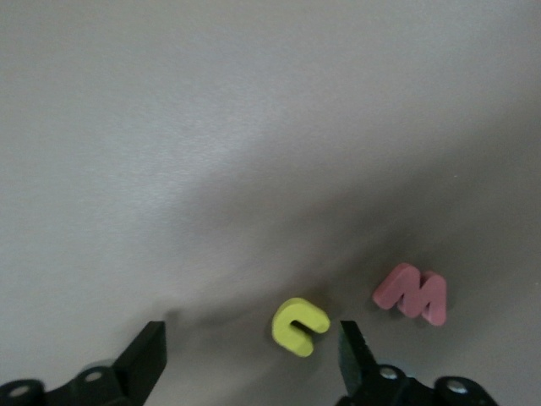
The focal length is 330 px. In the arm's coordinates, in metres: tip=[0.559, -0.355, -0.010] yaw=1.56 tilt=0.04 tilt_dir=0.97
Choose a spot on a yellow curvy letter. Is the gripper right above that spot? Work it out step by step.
Yellow curvy letter: at (284, 324)
Where the gripper would land: (252, 330)
Offset right in the image: about 0.016 m
Offset up in the image: about 0.005 m
Image right, in the arm's axes = (cos(yaw), sin(yaw)) = (cos(1.56), sin(1.56)) = (0.011, 1.000)
Image up, in the arm's axes = (-sin(yaw), cos(yaw)) = (-1.000, 0.011)
Move = offset right * image right + offset up * image up = 0.016 * (0.011, 1.000) + 0.005 * (-1.000, 0.011) = (-0.005, 0.016) m
Goal = tip + move = (0.559, -0.355) + (-0.005, 0.016) = (0.554, -0.339) m
Length of the move = sqrt((-0.005)^2 + 0.016^2) = 0.017 m
Lined up (within 0.02 m)? 0.017 < 0.02, so yes
